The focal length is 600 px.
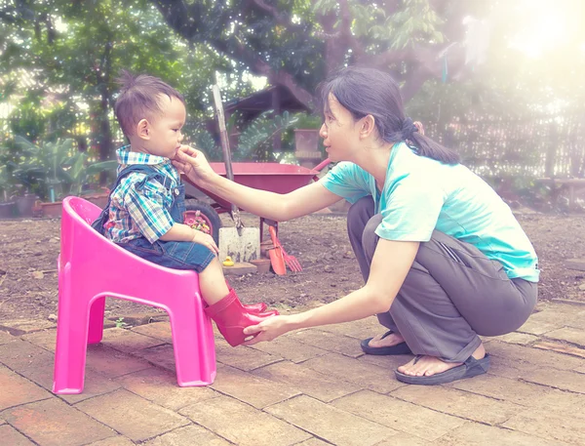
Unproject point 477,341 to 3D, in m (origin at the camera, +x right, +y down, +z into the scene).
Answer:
(0.67, 0.43, 2.14)

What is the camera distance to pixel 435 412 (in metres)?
1.75

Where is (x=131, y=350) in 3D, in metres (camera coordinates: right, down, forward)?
(-0.63, 0.50, 2.34)

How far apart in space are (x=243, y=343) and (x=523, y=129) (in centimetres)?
937

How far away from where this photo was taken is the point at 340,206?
9.04 meters

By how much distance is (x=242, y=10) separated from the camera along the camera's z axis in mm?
8844

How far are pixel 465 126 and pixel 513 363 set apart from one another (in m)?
8.85

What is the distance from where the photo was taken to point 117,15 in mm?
12102

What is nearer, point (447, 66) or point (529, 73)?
point (447, 66)

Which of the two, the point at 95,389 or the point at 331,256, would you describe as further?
the point at 331,256

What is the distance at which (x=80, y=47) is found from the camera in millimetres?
11727

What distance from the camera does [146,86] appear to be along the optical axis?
199 centimetres

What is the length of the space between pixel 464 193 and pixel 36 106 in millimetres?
12112

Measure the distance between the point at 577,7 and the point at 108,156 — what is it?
29.1 feet

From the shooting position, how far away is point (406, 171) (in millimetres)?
1901

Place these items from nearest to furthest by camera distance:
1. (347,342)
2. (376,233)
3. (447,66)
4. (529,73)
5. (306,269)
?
(376,233) → (347,342) → (306,269) → (447,66) → (529,73)

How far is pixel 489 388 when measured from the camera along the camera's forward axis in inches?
77.7

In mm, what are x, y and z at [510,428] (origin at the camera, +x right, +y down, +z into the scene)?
(595, 562, 1625)

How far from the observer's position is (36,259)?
4.68 metres

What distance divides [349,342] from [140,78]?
135 cm

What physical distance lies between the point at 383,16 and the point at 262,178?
3936 millimetres

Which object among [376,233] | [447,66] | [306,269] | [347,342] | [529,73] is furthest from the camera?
[529,73]

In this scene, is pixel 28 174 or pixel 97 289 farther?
pixel 28 174
